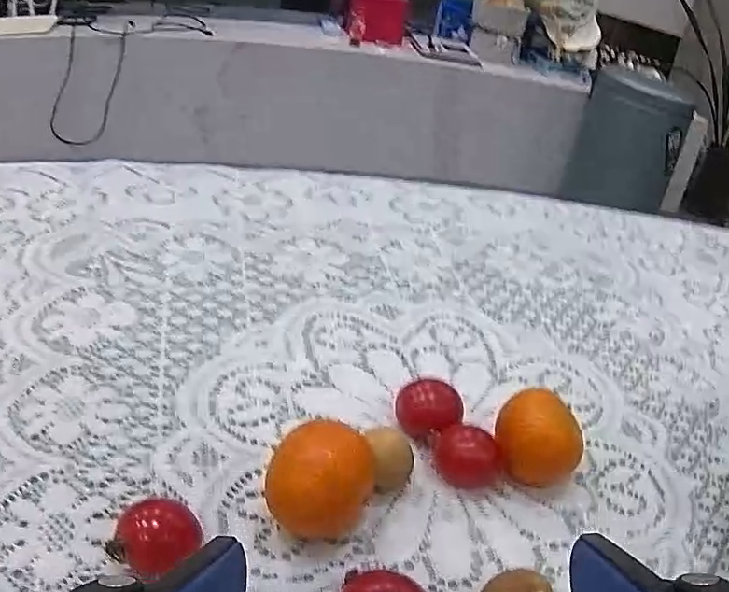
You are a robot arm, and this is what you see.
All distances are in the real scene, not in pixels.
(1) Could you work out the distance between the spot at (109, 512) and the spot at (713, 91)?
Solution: 2.04 metres.
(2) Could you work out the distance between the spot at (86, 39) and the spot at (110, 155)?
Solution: 0.28 metres.
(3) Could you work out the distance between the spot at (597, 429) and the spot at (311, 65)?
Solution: 1.32 metres.
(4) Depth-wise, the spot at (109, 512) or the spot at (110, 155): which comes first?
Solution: The spot at (109, 512).
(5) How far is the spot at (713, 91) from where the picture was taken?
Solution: 1.81 metres.
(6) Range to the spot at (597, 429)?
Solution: 0.35 metres.
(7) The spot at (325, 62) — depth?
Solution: 1.51 metres.
